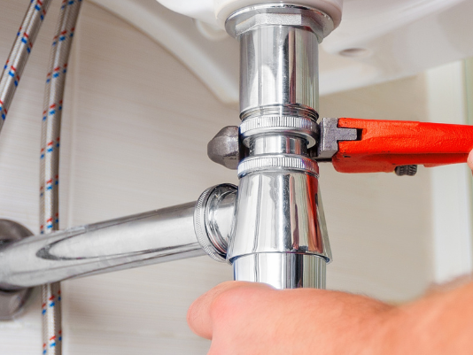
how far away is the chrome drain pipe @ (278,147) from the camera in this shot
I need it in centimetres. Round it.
Roughly 60 centimetres from the viewpoint.
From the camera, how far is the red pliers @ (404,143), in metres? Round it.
About 0.61 metres.
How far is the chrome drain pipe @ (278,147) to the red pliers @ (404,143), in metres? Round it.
approx 0.06 metres
